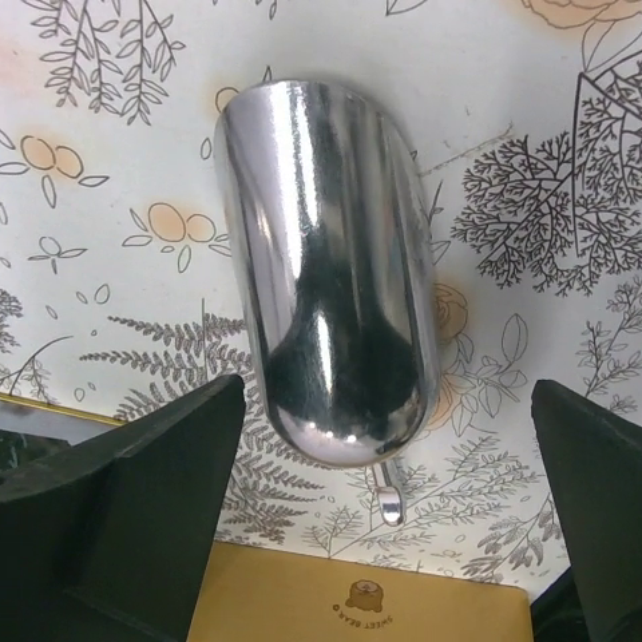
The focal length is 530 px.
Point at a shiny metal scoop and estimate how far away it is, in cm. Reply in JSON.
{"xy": [317, 177], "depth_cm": 11.9}
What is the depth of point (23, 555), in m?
0.062
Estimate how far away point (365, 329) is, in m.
0.131
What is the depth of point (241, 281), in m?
0.141
